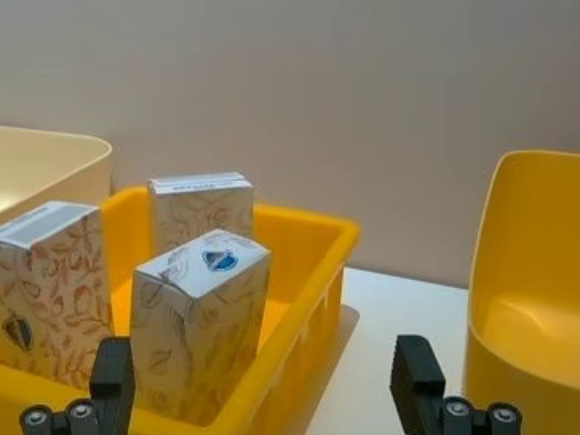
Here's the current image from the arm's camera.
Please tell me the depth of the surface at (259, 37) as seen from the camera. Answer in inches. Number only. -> 19.4
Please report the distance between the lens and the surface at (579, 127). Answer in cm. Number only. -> 45.0
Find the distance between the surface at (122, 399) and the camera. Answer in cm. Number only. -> 15.2
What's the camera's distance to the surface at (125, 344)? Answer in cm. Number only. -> 16.3
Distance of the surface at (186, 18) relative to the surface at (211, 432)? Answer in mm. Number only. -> 371
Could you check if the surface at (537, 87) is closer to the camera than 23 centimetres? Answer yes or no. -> No
